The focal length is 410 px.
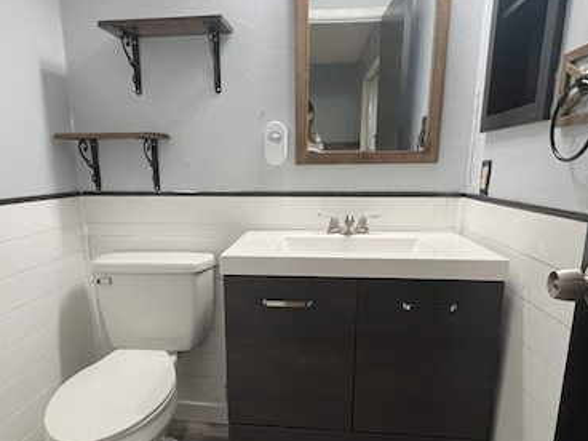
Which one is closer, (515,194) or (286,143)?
(515,194)

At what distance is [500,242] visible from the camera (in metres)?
1.24

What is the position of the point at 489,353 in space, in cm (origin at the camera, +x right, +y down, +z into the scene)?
(53, 37, 112)

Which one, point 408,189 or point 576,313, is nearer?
point 576,313

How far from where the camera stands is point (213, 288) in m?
1.59

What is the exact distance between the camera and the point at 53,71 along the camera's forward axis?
1521mm

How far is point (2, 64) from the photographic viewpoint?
127cm

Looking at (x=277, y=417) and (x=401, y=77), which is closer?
(x=277, y=417)

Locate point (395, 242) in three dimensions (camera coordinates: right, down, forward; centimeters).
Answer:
(35, 9, 149)

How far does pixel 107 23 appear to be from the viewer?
142 cm

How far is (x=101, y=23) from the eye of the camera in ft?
4.67

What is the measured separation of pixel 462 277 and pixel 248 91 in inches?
39.4

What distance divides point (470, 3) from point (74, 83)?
146 cm

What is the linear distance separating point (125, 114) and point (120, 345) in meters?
0.90

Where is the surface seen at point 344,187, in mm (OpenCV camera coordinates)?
(186, -115, 1607)

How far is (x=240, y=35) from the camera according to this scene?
156cm

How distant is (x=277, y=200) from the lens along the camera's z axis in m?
1.61

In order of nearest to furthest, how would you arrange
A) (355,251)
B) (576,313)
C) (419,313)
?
(576,313), (419,313), (355,251)

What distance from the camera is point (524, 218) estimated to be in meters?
1.10

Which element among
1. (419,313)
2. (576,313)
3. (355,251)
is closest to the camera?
(576,313)

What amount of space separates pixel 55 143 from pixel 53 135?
0.03 metres

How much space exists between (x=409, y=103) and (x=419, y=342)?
2.81ft

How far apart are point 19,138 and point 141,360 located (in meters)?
0.84
